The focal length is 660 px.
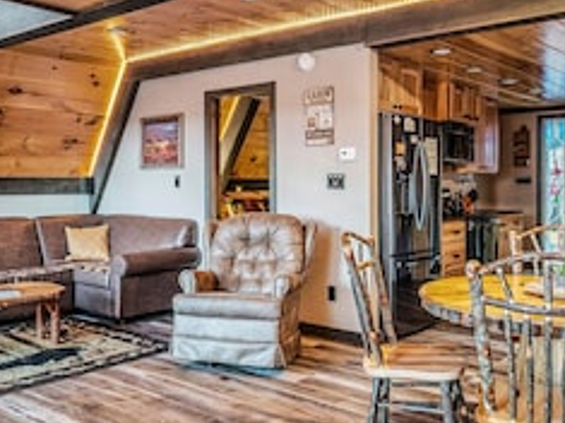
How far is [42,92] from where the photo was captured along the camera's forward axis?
5.69 metres

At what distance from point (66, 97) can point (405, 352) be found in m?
4.20

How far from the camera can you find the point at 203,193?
588 centimetres

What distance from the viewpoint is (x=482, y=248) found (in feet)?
25.8

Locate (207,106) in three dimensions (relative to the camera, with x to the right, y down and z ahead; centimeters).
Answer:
(-66, -93, 577)

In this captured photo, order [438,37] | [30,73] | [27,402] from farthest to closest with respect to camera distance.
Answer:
[30,73], [438,37], [27,402]

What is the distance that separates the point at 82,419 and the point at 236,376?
1042 millimetres

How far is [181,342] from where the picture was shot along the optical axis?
4372 millimetres

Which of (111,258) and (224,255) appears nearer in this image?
(224,255)

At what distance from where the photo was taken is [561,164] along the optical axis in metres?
8.45

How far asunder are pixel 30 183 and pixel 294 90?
294cm

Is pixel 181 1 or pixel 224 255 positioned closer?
pixel 181 1

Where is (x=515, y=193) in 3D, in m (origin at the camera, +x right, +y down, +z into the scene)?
(3.01, -0.26, 8.75)

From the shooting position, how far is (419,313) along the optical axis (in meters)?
5.29

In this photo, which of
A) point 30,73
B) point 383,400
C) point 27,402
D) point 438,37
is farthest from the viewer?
point 30,73

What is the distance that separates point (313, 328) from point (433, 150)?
174cm

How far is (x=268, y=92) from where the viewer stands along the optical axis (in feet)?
17.5

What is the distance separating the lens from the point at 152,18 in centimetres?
452

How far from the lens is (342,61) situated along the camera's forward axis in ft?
15.8

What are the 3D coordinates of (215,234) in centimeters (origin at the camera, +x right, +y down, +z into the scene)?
(-51, 16, 499)

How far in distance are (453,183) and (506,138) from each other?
282cm

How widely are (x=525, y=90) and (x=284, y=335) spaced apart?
4.26 meters

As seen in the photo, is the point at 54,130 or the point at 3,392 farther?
the point at 54,130
